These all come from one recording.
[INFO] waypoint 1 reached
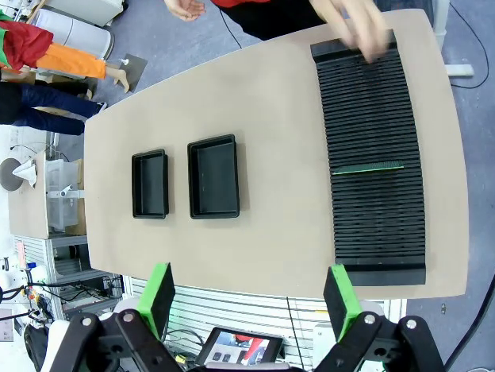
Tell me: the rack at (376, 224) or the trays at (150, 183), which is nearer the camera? The rack
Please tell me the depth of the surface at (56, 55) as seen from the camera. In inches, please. 64 inches
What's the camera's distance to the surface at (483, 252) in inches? 40 inches
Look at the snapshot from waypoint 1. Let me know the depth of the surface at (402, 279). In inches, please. 17 inches
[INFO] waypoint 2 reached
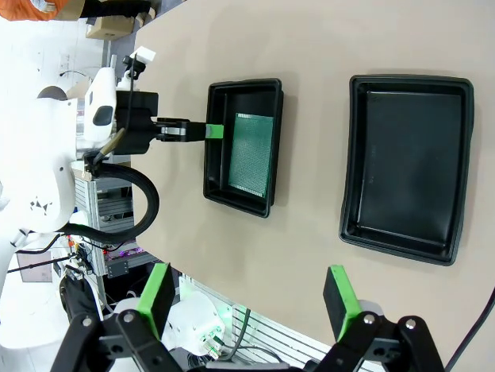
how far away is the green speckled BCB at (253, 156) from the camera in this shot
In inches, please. 17 inches
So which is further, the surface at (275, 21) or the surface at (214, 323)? The surface at (214, 323)
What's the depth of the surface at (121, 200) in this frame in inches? 85 inches
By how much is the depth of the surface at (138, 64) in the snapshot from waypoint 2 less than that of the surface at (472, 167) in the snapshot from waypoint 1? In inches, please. 29 inches
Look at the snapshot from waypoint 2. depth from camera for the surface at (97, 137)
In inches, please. 12 inches
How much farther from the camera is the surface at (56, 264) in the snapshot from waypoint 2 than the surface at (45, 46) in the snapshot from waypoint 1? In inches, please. 21 inches
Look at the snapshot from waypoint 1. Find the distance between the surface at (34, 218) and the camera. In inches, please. 64 inches
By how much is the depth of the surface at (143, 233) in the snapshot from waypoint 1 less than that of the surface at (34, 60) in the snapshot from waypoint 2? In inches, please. 54 inches
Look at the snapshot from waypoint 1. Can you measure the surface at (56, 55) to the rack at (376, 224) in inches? 90 inches
